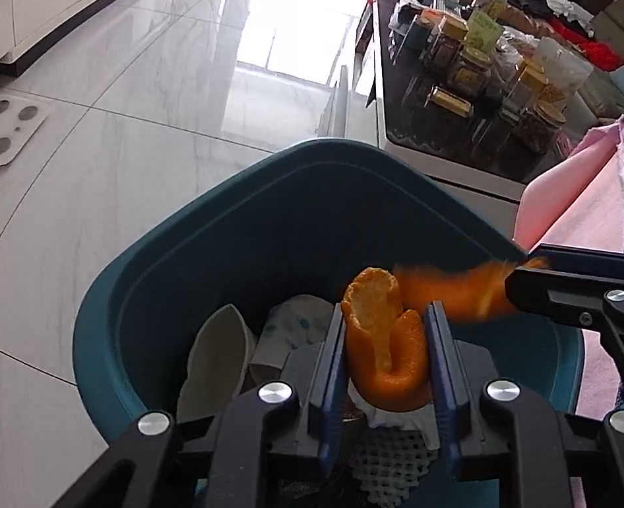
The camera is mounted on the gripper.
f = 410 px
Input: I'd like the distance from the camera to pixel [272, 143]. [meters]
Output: roughly 1.250 meters
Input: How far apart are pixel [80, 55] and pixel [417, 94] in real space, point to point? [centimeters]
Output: roughly 134.1 centimeters
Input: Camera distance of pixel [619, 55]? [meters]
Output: roughly 1.807 meters
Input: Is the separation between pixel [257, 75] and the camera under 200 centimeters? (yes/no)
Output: yes
